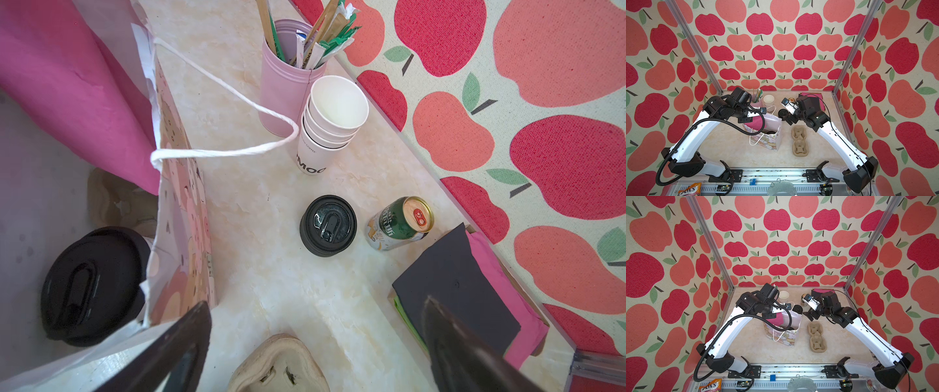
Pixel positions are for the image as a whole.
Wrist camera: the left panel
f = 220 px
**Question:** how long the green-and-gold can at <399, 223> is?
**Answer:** 114mm

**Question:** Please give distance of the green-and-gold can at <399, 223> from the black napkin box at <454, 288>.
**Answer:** 163mm

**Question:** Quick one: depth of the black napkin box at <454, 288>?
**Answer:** 372mm

